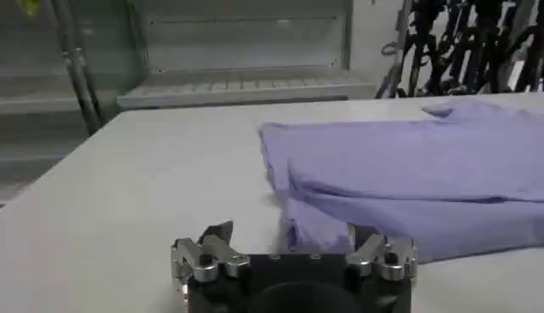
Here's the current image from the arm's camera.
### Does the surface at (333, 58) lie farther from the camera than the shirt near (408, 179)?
yes

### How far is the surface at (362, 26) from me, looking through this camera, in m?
1.247 m

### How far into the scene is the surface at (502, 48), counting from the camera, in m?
1.282 m

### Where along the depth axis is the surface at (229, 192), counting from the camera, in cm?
31.8 cm

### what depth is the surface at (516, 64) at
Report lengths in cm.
147.8 cm

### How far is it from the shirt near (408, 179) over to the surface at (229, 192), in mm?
211 mm

